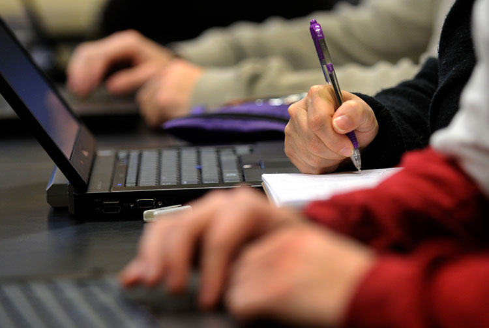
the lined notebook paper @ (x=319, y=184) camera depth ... 859 millimetres.
